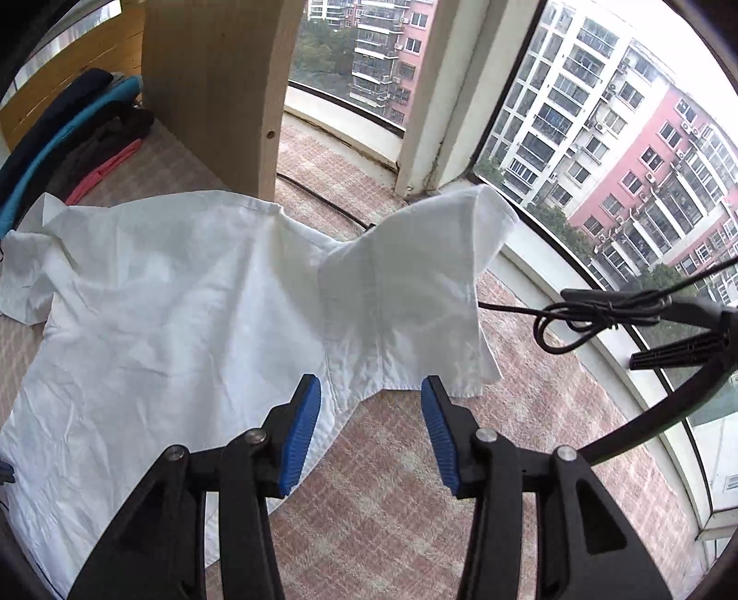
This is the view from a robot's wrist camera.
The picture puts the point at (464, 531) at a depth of fourteen centimetres.
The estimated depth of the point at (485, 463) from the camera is seven centimetres.
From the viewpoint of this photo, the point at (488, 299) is twenty-three centimetres away.
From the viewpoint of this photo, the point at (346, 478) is fifteen centimetres away.
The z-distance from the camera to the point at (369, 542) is thirteen centimetres.
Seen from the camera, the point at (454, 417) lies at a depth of nine centimetres.
